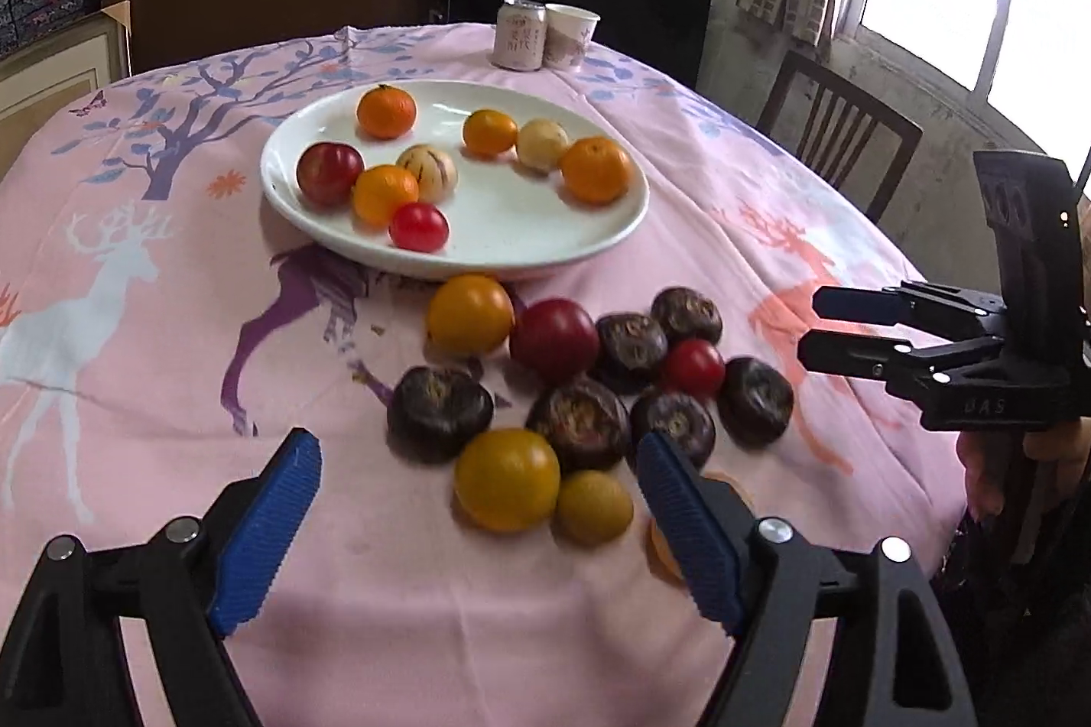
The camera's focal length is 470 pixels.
The photo places the red tomato at x=329, y=169 at a depth of 25.1 centimetres.
As the crow flies, the small orange fruit at x=597, y=169 to the pale yellow fruit at x=542, y=145 is 4.6 centimetres.
The true width of the small orange fruit at x=597, y=169 is 4.5 centimetres.
